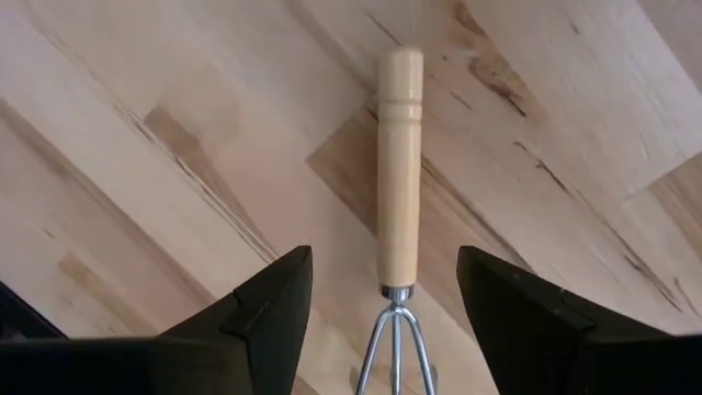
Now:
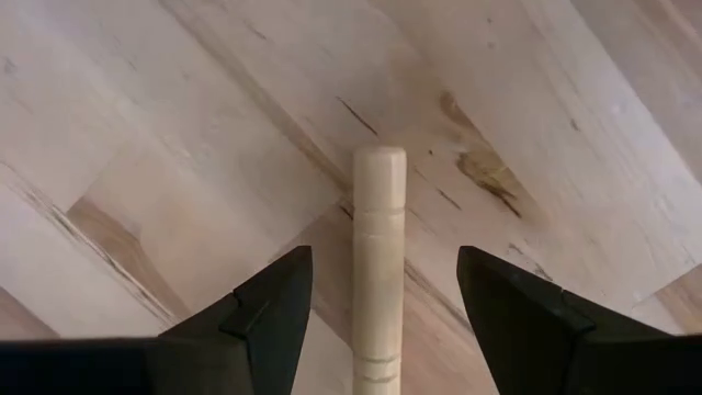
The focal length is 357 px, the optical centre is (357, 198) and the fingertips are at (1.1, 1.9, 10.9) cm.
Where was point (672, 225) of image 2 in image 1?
[664, 119]
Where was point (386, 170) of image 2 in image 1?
[405, 66]
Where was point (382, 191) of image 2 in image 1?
[402, 85]
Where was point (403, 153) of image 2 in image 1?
[420, 53]
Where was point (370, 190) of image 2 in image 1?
[391, 85]
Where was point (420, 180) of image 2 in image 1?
[436, 84]
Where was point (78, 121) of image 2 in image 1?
[152, 39]
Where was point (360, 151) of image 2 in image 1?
[384, 55]
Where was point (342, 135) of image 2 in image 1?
[370, 45]
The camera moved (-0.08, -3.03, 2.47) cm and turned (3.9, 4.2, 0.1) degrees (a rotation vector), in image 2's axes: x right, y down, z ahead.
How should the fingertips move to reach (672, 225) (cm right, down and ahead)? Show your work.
Match in image 1: (664, 119)
Lens distortion: small
With the camera's turn undone = (664, 119) rotated by (-3.9, -4.2, -0.1) degrees = (618, 147)
Parallax in y = 147 − 225 = -78 px
Pixels from centre = 147 − 198 = -51 px
Depth = (focal length × move down − pixels from centre × move ahead) / parallax = (357 × (-3.03) − (-51) × 2.47) / (-78) = (-1081.71 − (-125.97)) / (-78) = -955.74 / (-78) = 12.3 cm
Right of the camera = (x − centre x) × depth / focal length = (672 − 357) × 12.3 / 357 = 10.9 cm
Down from the camera = (y − centre y) × depth / focal length = (225 − 198) × 12.3 / 357 = 0.9 cm
From the fingertips = (right, down, depth) − fingertips = (10.9, 0.9, 12.3) − (1.1, 1.9, 10.9) = (9.8, -1.0, 1.4) cm
Would closing now pinch that exact spot? no
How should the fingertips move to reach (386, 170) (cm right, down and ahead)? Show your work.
Match in image 1: (405, 66)
Lens distortion: small
With the camera's turn undone = (405, 66) rotated by (-3.9, -4.2, -0.1) degrees = (378, 94)
Parallax in y = 94 − 170 = -76 px
Pixels from centre = 94 − 198 = -104 px
Depth = (focal length × move down − pixels from centre × move ahead) / parallax = (357 × (-3.03) − (-104) × 2.47) / (-76) = (-1081.71 − (-256.88)) / (-76) = -824.83 / (-76) = 10.9 cm
Right of the camera = (x − centre x) × depth / focal length = (386 − 357) × 10.9 / 357 = 0.9 cm
Down from the camera = (y − centre y) × depth / focal length = (170 − 198) × 10.9 / 357 = -0.9 cm
From the fingertips = (right, down, depth) − fingertips = (0.9, -0.9, 10.9) − (1.1, 1.9, 10.9) = (-0.2, -2.8, 0.0) cm
Would closing now pinch that exact spot? no
